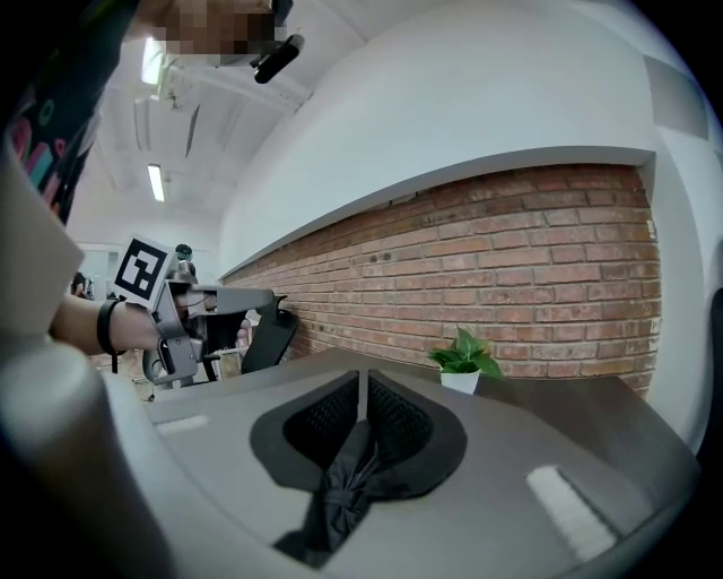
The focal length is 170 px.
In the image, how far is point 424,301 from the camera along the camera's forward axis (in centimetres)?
59.6

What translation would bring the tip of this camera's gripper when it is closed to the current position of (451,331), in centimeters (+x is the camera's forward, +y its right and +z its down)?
(42.4, 30.5, 10.6)

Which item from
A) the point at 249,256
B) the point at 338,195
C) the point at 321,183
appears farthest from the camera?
the point at 249,256

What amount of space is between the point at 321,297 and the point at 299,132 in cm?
126.3

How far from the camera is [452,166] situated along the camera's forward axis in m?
0.410

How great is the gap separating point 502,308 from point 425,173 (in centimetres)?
47.9

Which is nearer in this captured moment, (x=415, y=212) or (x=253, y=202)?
(x=415, y=212)

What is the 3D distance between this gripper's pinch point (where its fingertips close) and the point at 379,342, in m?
0.641

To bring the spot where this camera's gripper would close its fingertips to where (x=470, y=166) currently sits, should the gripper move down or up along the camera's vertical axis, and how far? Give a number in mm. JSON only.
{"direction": "up", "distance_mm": 406}

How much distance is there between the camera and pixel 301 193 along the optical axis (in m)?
0.887

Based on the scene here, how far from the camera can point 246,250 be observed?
1554mm

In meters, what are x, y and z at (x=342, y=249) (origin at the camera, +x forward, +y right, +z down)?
(0.859, -0.108, -0.185)

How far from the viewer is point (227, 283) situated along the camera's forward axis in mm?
3075

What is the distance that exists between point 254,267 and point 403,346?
1887mm

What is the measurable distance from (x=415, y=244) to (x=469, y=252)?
199 millimetres

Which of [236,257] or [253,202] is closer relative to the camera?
[253,202]

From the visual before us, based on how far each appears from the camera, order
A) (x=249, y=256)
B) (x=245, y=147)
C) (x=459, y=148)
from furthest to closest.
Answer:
(x=245, y=147)
(x=249, y=256)
(x=459, y=148)

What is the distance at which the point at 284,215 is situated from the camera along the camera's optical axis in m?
1.008

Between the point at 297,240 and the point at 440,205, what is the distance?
957mm

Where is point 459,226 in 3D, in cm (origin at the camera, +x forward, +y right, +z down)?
(51.7, 32.5, -19.9)

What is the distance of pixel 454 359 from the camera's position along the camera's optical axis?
363 mm

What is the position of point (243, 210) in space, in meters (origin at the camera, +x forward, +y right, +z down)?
(1.788, -1.526, -0.943)

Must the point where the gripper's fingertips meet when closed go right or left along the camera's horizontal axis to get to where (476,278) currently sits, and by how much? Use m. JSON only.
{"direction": "right", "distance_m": 0.367}

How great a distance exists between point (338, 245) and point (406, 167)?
511 mm

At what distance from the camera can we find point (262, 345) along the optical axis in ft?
3.299

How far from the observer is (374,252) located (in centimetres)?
73.5

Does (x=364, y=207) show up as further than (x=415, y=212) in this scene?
Yes
